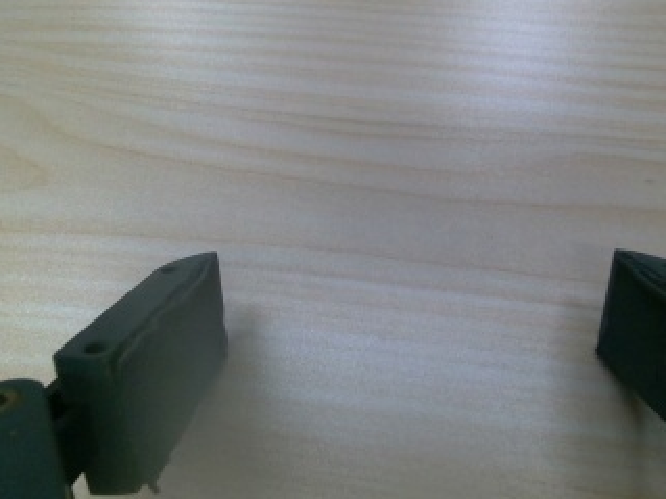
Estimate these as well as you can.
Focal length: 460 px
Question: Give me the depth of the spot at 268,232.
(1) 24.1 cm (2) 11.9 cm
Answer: 2

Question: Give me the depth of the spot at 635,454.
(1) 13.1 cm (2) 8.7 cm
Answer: 2

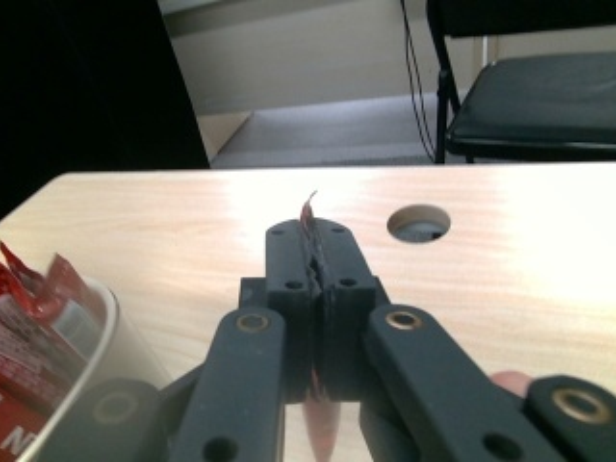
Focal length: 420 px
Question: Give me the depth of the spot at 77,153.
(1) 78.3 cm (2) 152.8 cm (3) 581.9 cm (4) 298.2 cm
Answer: 2

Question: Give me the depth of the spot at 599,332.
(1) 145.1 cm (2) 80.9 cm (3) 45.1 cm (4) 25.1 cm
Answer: 4

